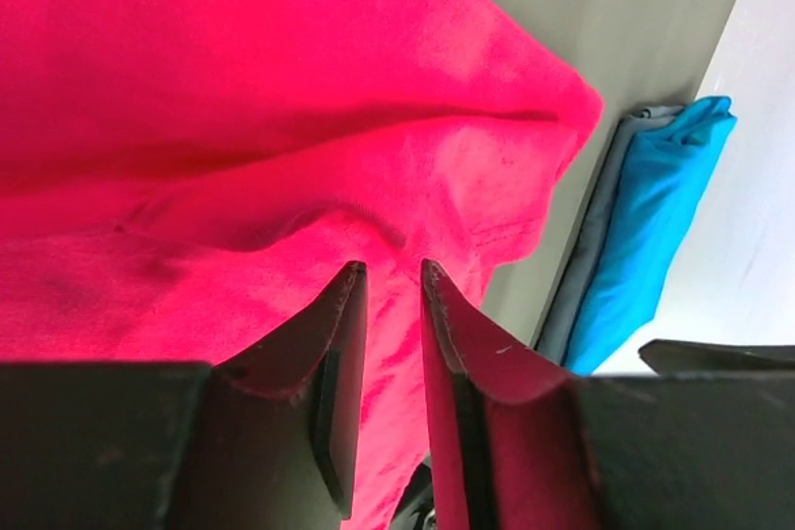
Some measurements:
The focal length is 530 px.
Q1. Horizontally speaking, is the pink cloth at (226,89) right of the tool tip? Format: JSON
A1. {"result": false}

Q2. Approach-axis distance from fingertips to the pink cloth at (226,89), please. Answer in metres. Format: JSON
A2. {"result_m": 0.021}

